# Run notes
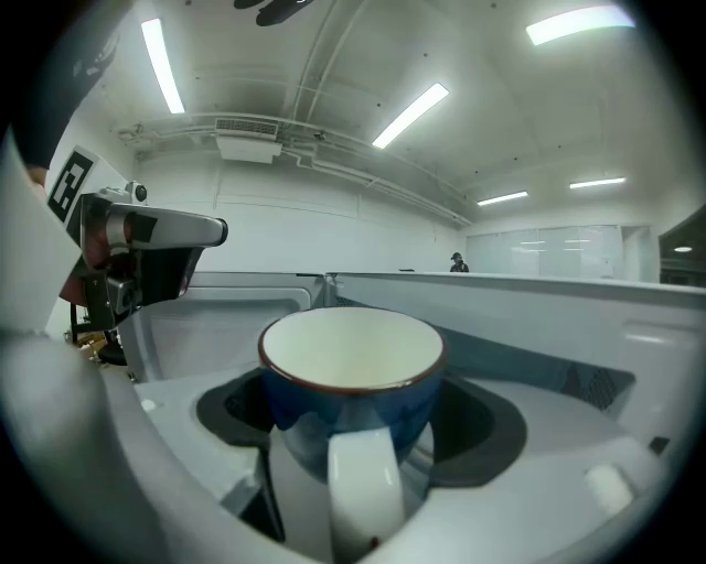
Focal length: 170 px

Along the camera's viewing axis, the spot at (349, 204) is 3.31 m out.
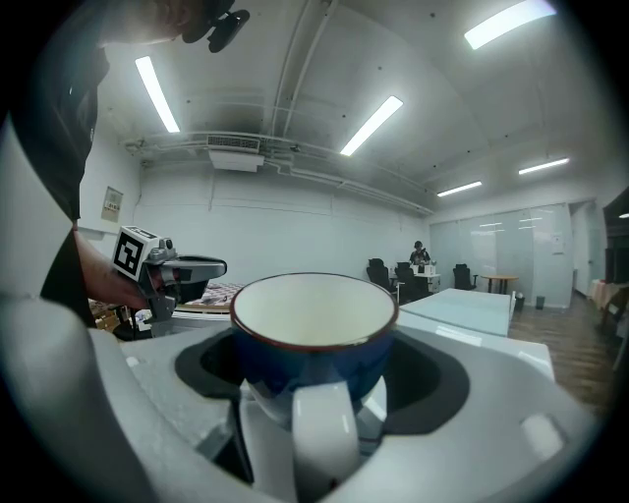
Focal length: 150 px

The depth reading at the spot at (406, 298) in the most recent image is 2.89 m.
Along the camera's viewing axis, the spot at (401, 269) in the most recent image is 3.24 m out.
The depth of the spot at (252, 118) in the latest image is 2.03 m.
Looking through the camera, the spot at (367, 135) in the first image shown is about 2.70 m away.
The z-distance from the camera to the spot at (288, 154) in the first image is 2.45 m.
